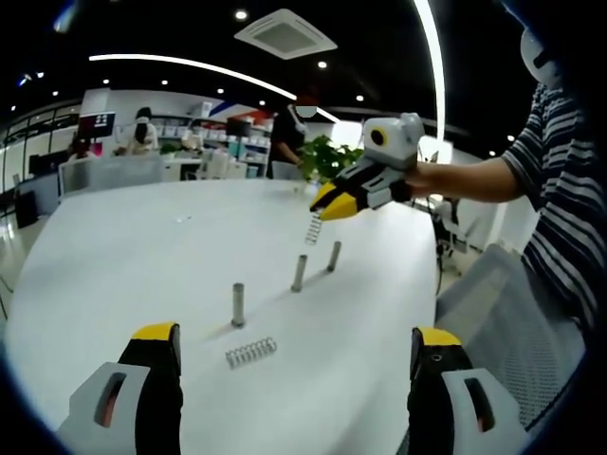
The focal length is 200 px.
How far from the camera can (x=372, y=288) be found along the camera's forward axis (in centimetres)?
33.4

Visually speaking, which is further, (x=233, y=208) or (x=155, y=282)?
(x=233, y=208)

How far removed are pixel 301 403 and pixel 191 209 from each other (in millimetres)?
580

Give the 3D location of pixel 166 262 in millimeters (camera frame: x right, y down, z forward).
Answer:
(-229, 46, 287)

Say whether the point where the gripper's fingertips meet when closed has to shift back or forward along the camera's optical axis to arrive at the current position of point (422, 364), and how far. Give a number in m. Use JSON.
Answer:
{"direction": "back", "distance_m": 0.053}

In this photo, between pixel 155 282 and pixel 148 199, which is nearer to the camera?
pixel 155 282

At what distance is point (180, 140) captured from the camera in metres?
3.77

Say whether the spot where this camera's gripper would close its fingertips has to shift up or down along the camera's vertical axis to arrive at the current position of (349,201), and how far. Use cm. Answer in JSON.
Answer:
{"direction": "up", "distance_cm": 9.9}

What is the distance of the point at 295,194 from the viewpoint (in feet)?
3.43

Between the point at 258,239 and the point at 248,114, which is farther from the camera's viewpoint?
the point at 248,114

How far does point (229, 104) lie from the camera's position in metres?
4.32

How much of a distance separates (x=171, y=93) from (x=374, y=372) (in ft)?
18.30

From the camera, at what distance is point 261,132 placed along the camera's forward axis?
4883 millimetres

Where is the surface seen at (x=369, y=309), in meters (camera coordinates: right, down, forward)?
(0.105, 0.113, 0.278)

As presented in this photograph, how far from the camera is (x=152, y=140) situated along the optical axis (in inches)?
59.43

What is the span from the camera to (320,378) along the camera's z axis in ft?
0.53

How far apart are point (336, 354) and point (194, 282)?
0.21m

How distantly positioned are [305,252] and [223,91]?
219.29 inches

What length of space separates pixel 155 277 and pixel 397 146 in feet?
1.27

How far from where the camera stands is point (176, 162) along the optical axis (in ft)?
7.36

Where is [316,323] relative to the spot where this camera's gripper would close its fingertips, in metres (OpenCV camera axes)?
(0.017, 0.054, 0.122)

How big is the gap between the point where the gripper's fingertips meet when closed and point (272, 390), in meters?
0.09

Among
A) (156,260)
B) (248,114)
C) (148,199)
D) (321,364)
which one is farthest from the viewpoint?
(248,114)

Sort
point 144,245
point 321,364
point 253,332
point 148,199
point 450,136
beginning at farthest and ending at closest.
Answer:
point 450,136, point 148,199, point 144,245, point 253,332, point 321,364

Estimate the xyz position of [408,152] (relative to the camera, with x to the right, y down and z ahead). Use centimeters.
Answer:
(14.1, -10.8, 21.9)

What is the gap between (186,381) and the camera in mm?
124

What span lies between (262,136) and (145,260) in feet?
17.92
